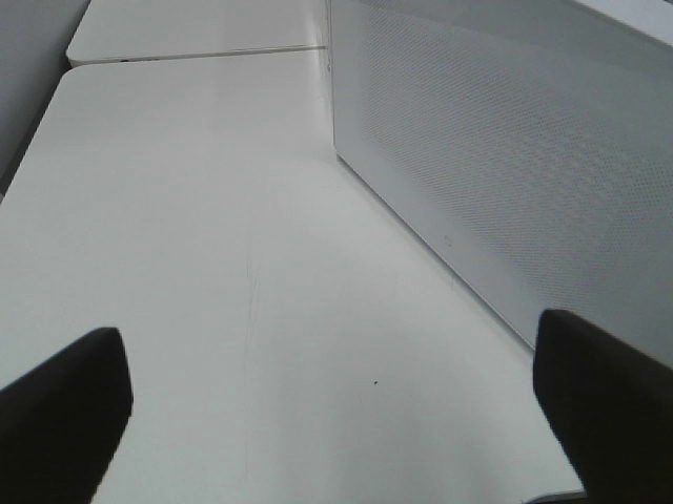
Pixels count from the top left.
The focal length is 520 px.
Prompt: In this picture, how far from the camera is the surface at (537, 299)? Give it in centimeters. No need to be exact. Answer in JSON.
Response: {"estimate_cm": 35}

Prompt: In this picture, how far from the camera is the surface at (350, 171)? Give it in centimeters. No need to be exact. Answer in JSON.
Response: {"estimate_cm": 53}

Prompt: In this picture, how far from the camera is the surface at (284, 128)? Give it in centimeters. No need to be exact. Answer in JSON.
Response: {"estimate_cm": 58}

